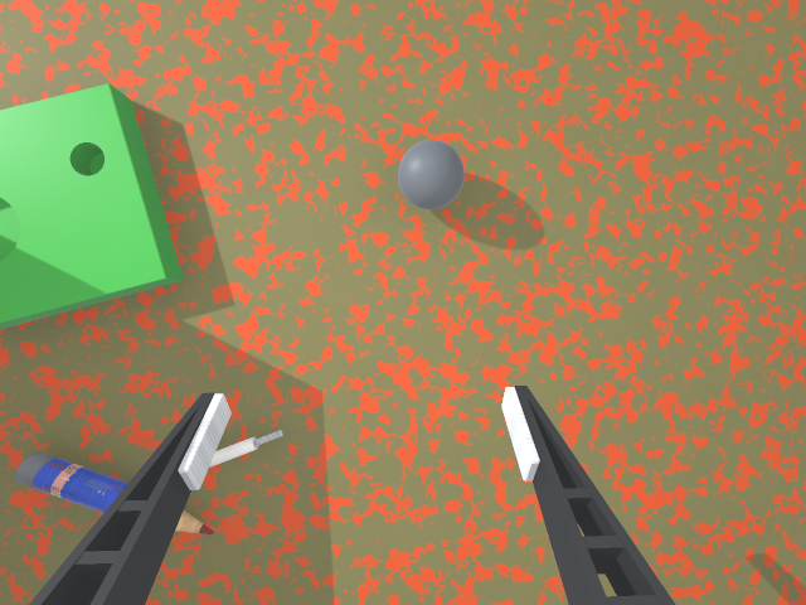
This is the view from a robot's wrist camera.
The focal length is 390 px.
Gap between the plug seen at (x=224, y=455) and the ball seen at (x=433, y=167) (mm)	164
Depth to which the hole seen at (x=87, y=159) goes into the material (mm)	15
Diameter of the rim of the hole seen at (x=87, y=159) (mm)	19
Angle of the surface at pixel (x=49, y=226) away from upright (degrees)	90
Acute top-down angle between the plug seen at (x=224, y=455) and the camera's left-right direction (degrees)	21
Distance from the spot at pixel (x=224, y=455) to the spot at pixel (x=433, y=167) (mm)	214
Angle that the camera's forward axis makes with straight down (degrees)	3
